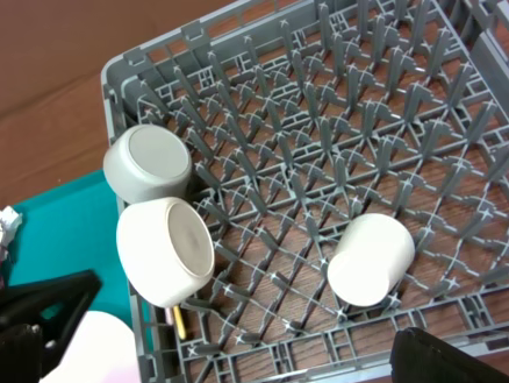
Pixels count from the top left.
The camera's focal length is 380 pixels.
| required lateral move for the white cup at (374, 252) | right |
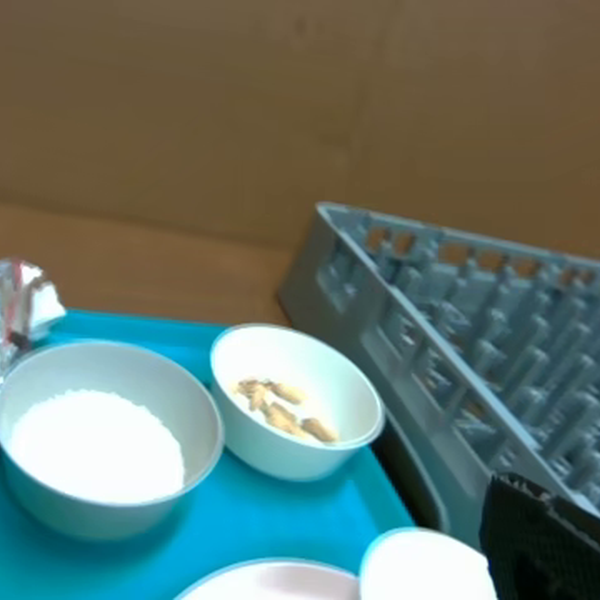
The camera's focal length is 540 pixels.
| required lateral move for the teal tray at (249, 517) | right |
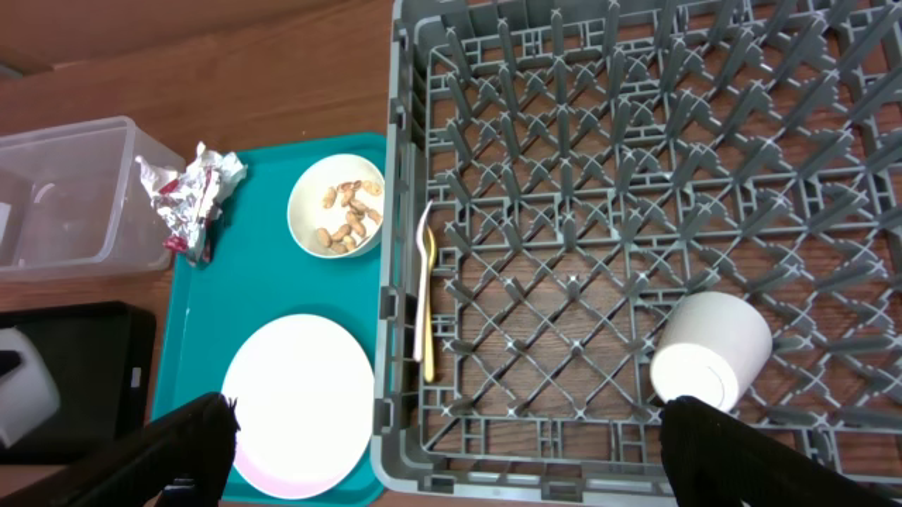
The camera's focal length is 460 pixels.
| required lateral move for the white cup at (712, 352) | right |
